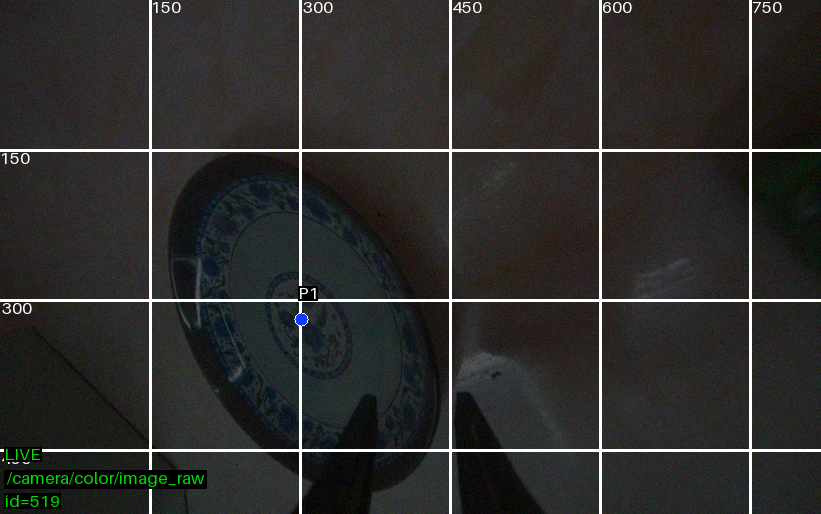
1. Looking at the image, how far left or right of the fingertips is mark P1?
Laterally, mark P1 lies away from the gripper tips by 2.0 inches to the left.
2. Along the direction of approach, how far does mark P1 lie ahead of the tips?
Counting only the direction the gripper points, mark P1 is ahead of the jaw tips by 1.7 inches.
